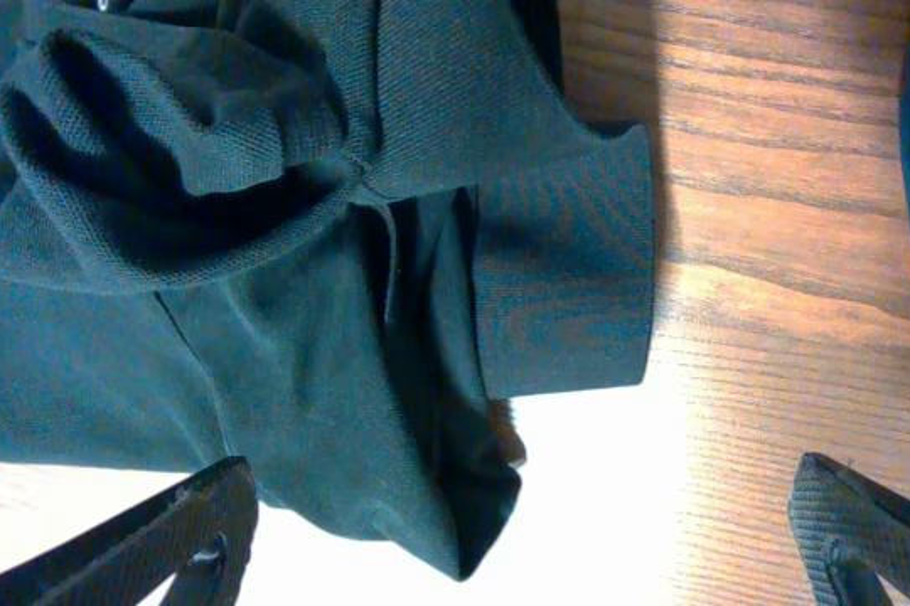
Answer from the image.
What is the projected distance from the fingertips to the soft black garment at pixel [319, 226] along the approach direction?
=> 5.5 centimetres.
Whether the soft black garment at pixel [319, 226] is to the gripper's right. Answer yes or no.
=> No.
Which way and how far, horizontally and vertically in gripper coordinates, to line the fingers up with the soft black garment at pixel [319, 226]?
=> 4.8 centimetres left, 3.3 centimetres up.
